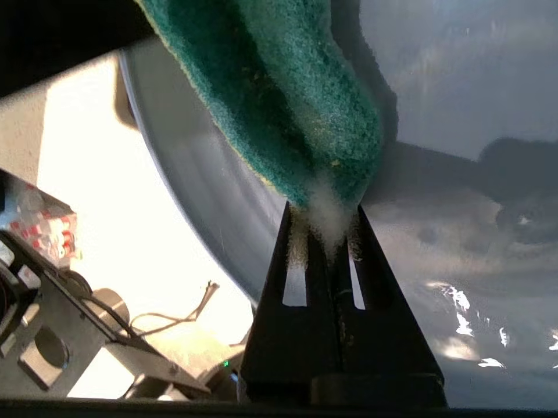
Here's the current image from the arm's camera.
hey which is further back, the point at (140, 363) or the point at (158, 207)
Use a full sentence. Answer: From the camera's viewpoint, the farther of the point at (140, 363) and the point at (158, 207) is the point at (140, 363).
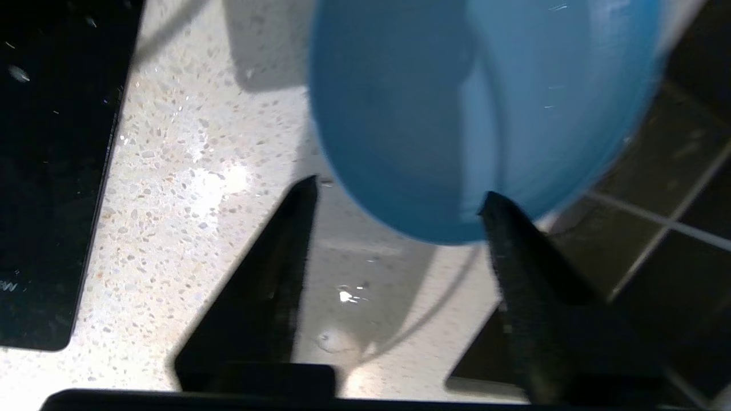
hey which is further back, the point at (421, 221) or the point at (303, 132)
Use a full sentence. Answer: From the camera's viewpoint, the farther of the point at (421, 221) and the point at (303, 132) is the point at (421, 221).
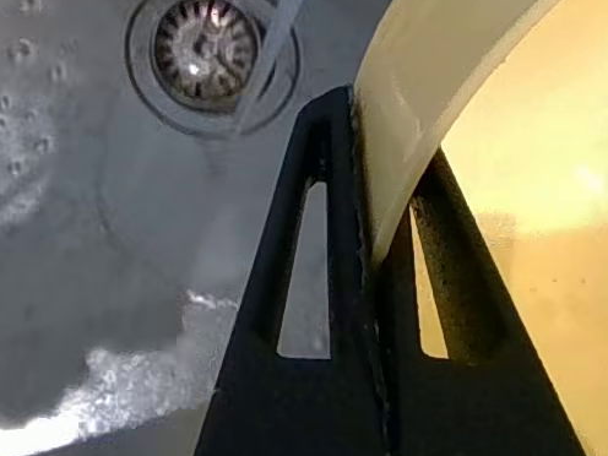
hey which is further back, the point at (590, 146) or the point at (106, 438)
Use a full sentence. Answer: From the camera's viewpoint, the farther of the point at (590, 146) and the point at (106, 438) is the point at (106, 438).
